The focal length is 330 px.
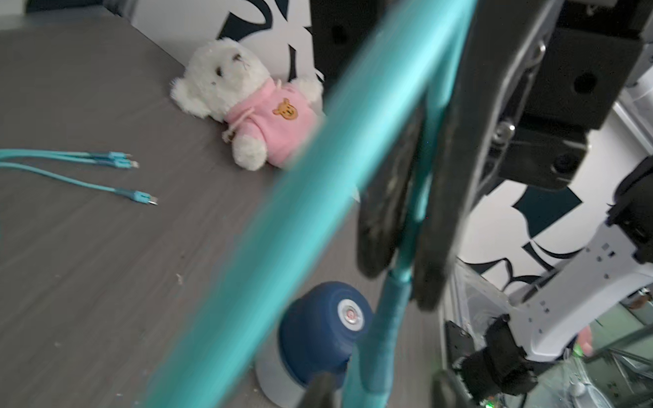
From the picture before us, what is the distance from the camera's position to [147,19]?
2.161 ft

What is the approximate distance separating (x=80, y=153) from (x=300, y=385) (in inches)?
13.00

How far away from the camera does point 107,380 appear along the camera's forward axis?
292 mm

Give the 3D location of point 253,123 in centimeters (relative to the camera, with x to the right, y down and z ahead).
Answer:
(-10.7, -11.8, 54.1)

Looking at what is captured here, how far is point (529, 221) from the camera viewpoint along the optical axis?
70.2cm

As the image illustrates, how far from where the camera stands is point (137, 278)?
356 mm

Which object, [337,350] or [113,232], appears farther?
[113,232]

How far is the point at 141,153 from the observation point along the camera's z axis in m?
0.46

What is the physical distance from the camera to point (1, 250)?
1.027 ft

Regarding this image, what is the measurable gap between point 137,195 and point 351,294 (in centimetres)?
26.5

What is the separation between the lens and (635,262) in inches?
11.43

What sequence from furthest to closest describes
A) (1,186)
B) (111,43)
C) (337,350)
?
(111,43) > (1,186) > (337,350)

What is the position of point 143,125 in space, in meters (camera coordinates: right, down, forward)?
(-0.238, -0.098, 0.487)

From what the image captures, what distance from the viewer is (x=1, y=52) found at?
1.440ft

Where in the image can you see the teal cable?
(294, 226)

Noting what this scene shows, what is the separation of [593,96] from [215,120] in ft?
1.82

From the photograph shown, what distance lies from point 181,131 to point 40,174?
181 millimetres

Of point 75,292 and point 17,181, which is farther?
point 17,181
